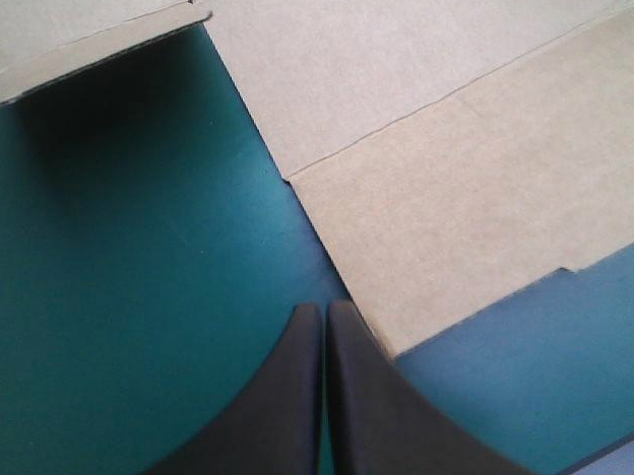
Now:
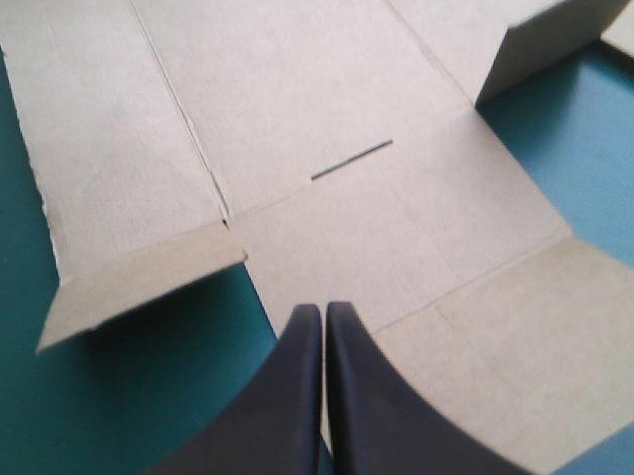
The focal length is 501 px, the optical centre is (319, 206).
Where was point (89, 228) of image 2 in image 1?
[23, 13]
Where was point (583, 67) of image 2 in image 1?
out of view
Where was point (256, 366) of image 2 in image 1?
[238, 170]
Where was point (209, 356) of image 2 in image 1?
[181, 160]
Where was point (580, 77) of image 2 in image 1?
out of view
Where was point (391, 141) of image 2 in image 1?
out of view
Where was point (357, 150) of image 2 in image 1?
out of view
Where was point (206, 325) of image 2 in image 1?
[175, 124]
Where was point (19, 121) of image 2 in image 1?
out of view
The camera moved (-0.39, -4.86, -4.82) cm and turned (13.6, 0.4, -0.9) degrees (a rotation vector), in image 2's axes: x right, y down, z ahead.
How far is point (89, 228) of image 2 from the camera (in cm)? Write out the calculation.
Match in image 1: (23, 13)
Lens distortion: small
With the camera's turn undone = (23, 13) rotated by (-13.6, -0.4, 0.9) degrees = (38, 136)
Parallax in y = 136 - 228 = -92 px
Pixels from centre = 136 - 206 = -70 px
Depth = (focal length * move down - pixels from centre * move ahead) / parallax = (501 * (-4.86) - (-70) * (-4.82)) / (-92) = (-2434.86 - 337.4) / (-92) = -2772.26 / (-92) = 30.1 cm
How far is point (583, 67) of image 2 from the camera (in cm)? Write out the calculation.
Match in image 1: out of view, so can't triangulate
Depth ~ 34.3 cm
